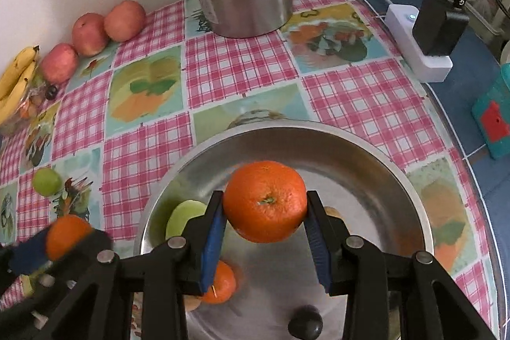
Input: Would a left-to-right scan of this photo reach the green fruit located at <186, 210> before the larger orange located at <264, 201>?
Output: yes
Input: Copying the photo's arrangement of the green fruit located at <186, 210> and the larger orange located at <264, 201> onto a shelf, which side would the larger orange located at <264, 201> occupy, right or left?
Output: right
Input: Pulled directly away from the camera, would the green fruit located at <186, 210> lead the way ahead of the larger orange located at <264, 201>?
Output: yes
Input: Were the two exactly the same model, which would appear tinier in this gripper's view, the larger orange located at <264, 201> or the green fruit located at <186, 210>?
Output: the green fruit
